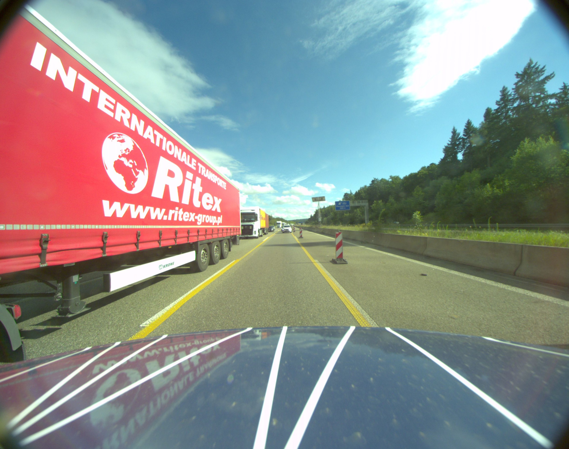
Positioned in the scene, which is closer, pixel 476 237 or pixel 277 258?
pixel 476 237

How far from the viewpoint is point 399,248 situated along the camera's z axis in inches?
424

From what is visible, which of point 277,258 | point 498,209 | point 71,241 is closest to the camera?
point 71,241

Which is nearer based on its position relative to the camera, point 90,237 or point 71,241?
point 71,241

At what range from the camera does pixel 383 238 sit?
1281cm

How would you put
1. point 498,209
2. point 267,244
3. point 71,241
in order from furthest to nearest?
point 498,209 > point 267,244 > point 71,241

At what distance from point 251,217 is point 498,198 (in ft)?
109

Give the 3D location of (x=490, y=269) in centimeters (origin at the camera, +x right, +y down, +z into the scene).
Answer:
(608, 125, 592)

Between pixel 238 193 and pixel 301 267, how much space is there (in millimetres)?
6790

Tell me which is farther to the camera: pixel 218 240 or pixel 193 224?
pixel 218 240

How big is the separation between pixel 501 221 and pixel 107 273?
37044 mm

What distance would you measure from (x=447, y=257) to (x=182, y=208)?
932cm

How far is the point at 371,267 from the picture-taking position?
736cm

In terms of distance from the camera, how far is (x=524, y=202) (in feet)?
76.3

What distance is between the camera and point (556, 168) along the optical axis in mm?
23047

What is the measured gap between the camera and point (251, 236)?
2322cm

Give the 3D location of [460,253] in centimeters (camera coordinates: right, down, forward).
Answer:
(621, 94, 708)

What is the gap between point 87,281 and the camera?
3.33 metres

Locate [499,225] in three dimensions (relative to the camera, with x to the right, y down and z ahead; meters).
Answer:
(24.46, -0.10, 22.83)

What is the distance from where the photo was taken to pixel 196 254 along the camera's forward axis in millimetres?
6425

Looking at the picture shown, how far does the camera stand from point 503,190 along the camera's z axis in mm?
26528

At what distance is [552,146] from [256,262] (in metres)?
34.7

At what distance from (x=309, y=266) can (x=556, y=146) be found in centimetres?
3267
